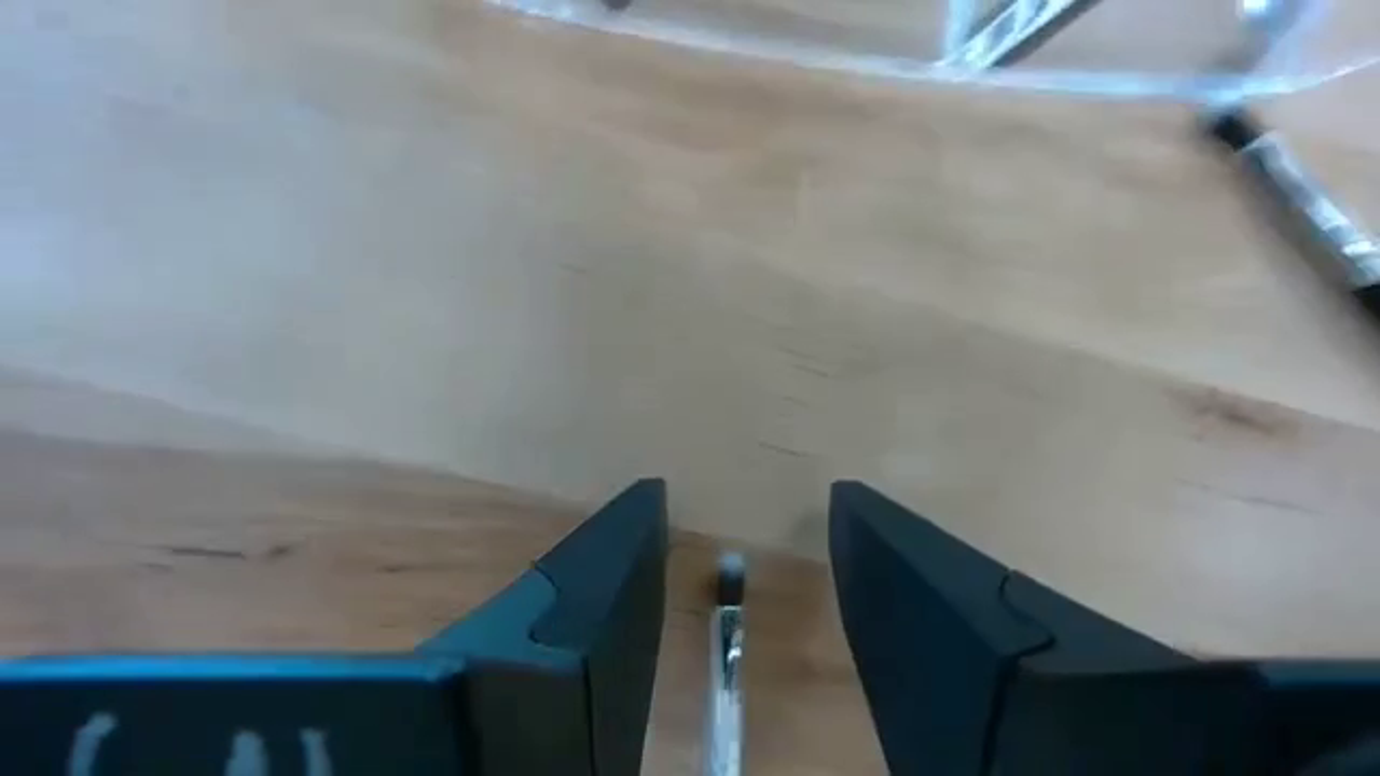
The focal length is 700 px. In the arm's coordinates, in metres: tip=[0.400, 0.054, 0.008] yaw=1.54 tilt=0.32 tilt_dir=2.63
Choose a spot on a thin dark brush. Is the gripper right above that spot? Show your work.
Thin dark brush: pixel (727, 632)
Where the gripper would land: (756, 512)
Gap right in the picture: about -0.004 m
Gap up in the picture: about -0.020 m
Picture right, in the arm's axes = (cos(yaw), sin(yaw)) = (cos(1.54), sin(1.54)) = (0.031, 1.000)
Picture up, in the arm's axes = (-sin(yaw), cos(yaw)) = (-1.000, 0.031)
Move = gap right * picture right + gap up * picture up = -0.004 * (0.031, 1.000) + (-0.020) * (-1.000, 0.031) = (0.020, -0.005) m
New position = tip + move = (0.400, 0.054) + (0.020, -0.005) = (0.420, 0.049) m
Distance to move = sqrt(0.020^2 + (-0.005)^2) = 0.021 m
Lined up (within 0.02 m)? 0.021 >= 0.02, so no
